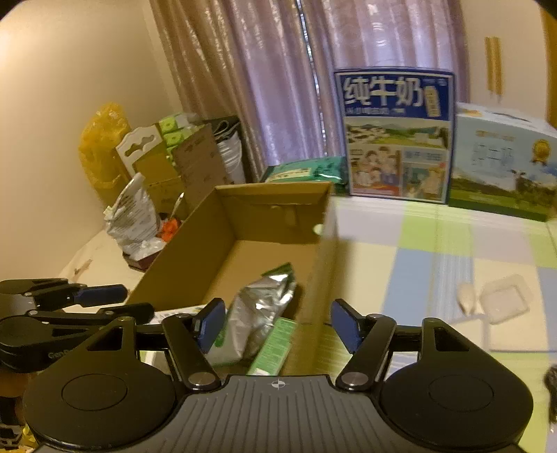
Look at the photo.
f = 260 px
The scene depth at the open cardboard box near (195, 244) is 0.403 meters.
The scene depth at pixel (382, 240) is 0.437 meters.
The scene depth at the small green box near (275, 345) is 0.273 meters.
The scene depth at the checked cloth near (435, 244) is 0.400 meters.
The scene depth at the blue milk carton case near (397, 136) is 0.422 meters.
The scene depth at pixel (162, 254) is 0.332 meters.
The additional distance from the camera to pixel (67, 153), beyond pixel (97, 297), is 0.856 meters.
From the viewpoint, pixel (154, 158) is farther than pixel (464, 288) by approximately 0.690 meters.
